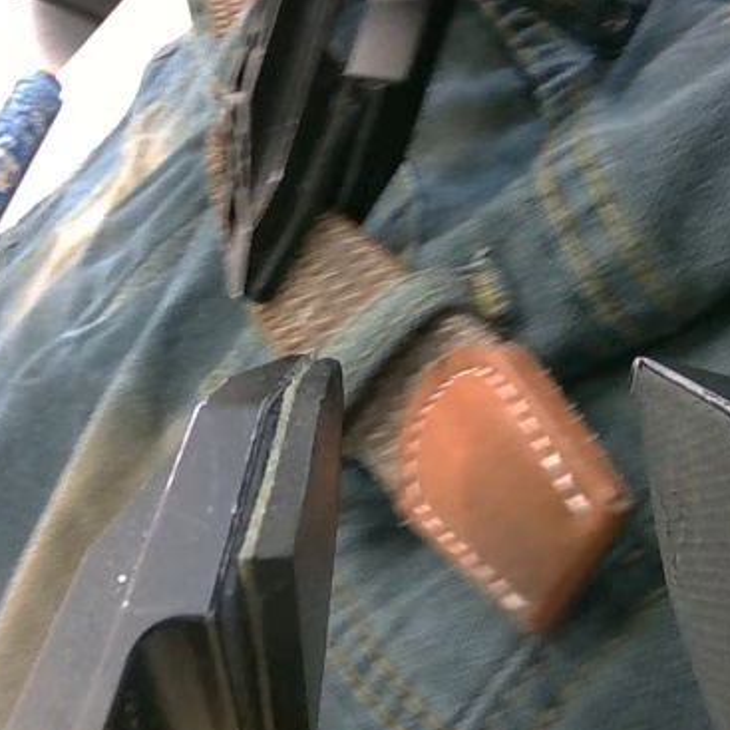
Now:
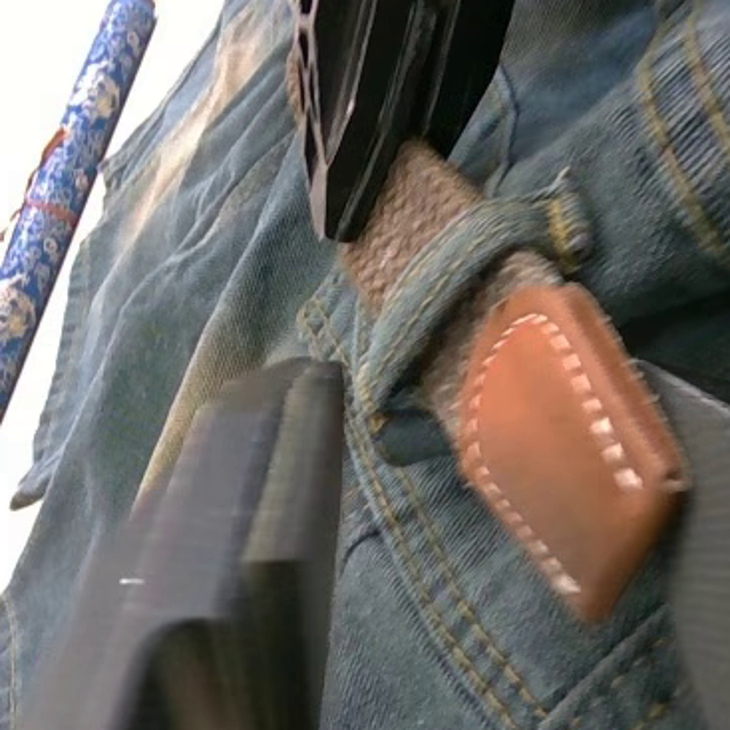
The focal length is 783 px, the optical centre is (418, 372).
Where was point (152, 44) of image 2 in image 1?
[55, 126]
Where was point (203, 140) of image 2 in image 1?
[106, 221]
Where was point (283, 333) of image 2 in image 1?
[184, 404]
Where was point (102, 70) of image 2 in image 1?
[2, 146]
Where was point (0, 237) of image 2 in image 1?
out of view
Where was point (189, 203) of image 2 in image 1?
[89, 281]
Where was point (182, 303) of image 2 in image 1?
[77, 376]
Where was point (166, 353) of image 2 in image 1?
[55, 424]
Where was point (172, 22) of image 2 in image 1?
[78, 108]
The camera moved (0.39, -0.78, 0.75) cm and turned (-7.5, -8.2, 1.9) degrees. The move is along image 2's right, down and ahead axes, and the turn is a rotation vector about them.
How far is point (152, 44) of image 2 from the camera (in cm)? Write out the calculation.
Same point in image 1: (55, 126)
Lens distortion: small
Without the rotation = (55, 126) rotated by (7.5, 8.2, -1.9) degrees = (160, 36)
Disparity in x = 160 - 152 = 8 px, too small to triangulate
Depth: about 66.7 cm
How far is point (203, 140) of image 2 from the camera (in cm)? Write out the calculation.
Same point in image 1: (106, 221)
Lens distortion: small
Without the rotation = (106, 221) rotated by (7.5, 8.2, -1.9) degrees = (215, 129)
Disparity in x = 215 - 203 = 12 px
Pixels from centre = 215 - 418 = -203 px
Depth = (focal length * move right - pixels from centre * move ahead) / disparity = (783 * 0.39 - (-203) * 0.75) / 12 = (305.37 - (-152.25)) / 12 = 457.62 / 12 = 38.1 cm
